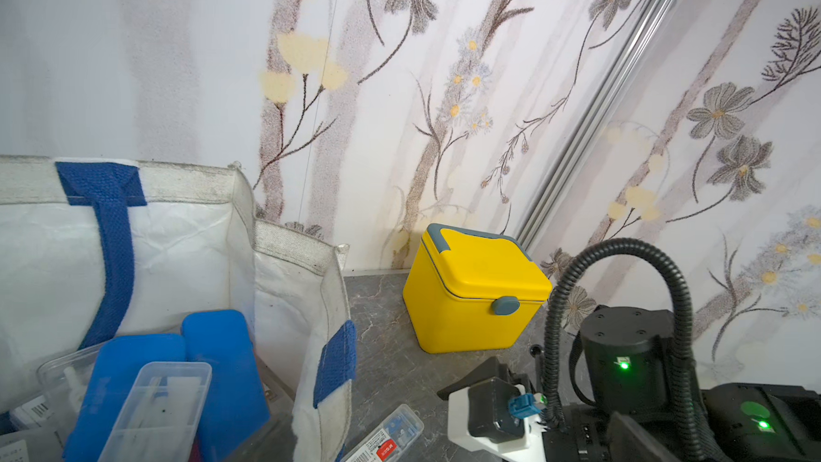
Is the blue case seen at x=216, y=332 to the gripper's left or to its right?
Left
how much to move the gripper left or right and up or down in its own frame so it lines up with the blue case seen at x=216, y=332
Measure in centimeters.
Left by 21.8 centimeters and down by 10.5 centimeters
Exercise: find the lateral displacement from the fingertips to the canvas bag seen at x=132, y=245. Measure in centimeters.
Left by 24.8 centimeters
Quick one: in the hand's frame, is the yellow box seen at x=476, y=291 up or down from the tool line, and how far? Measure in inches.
Down by 6.4 inches
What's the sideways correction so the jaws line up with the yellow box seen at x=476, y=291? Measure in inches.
Right by 1.4 inches
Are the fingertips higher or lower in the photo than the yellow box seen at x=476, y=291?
Lower
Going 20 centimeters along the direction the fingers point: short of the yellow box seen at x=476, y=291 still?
Yep
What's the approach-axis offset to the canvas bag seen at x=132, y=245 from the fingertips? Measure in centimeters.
Approx. 15.6 centimeters
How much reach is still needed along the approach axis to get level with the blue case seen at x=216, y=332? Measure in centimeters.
Approx. 16.4 centimeters
